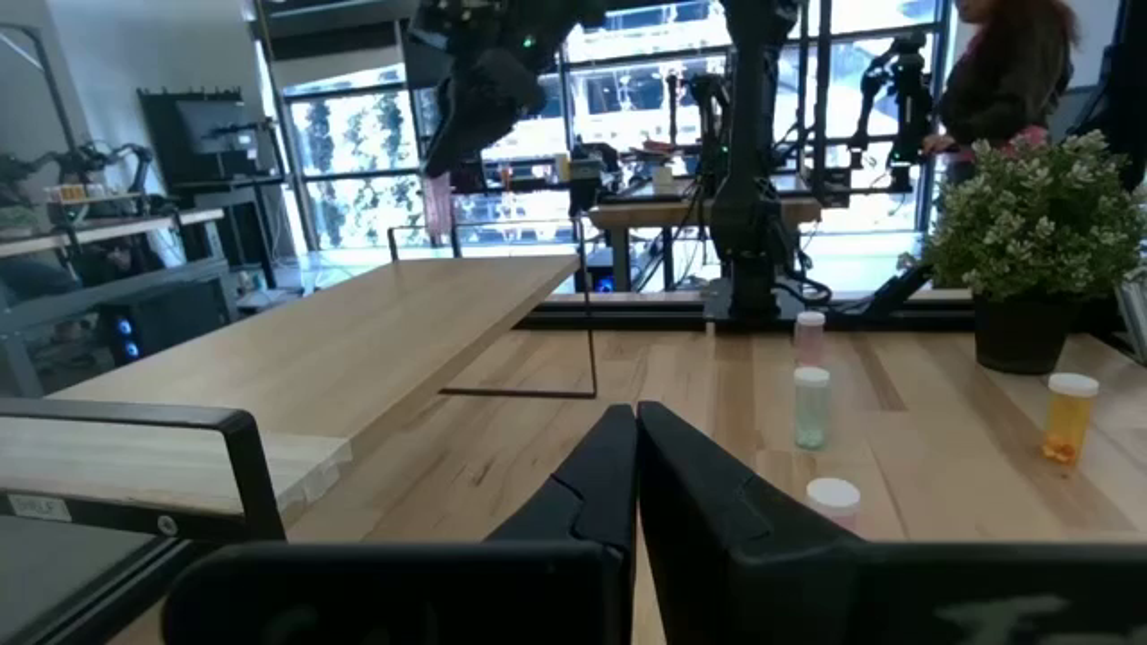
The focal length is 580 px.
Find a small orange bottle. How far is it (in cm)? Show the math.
Location: (1072, 387)
Edge pixels: (1053, 459), (1077, 375)
Span in pixels = sqrt((1077 - 1053)^2 + (459 - 375)^2) = 87 px
Real span: about 6.5 cm
Distance from the camera = focal length * real span / span in pixels = 580 * 6.5 / 87 = 43.3 cm
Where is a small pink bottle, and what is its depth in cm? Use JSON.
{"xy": [810, 321], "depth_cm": 58.7}
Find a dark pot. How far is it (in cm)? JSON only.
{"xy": [1026, 323], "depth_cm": 53.4}
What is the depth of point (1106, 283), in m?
0.469
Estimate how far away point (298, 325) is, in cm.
39.0
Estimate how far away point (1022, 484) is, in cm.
39.7
